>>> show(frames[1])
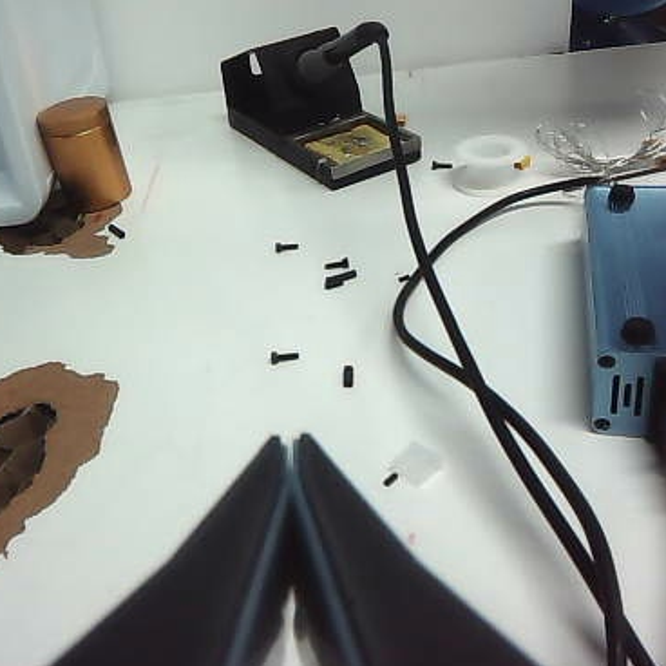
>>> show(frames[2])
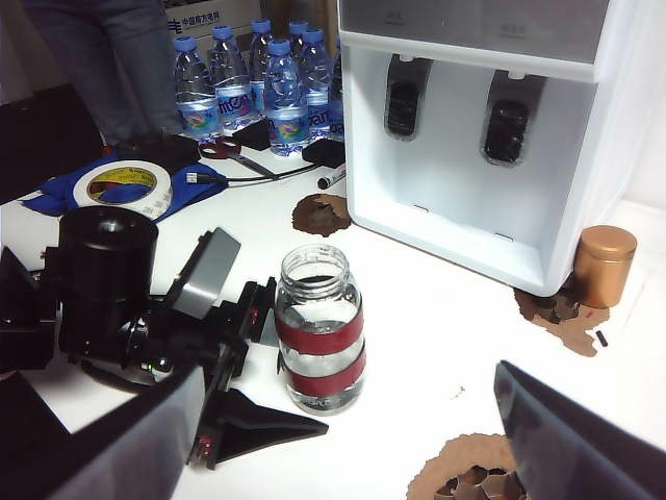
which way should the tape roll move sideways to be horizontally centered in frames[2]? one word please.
right
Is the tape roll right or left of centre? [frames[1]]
right
